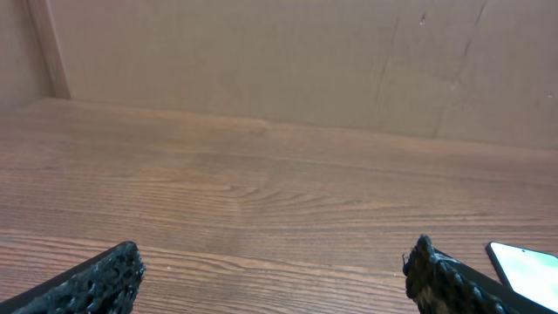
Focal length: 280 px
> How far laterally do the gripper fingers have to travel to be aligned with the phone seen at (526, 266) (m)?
right 0.271 meters
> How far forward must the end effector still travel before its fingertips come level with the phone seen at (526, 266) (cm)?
approximately 15.4 centimeters
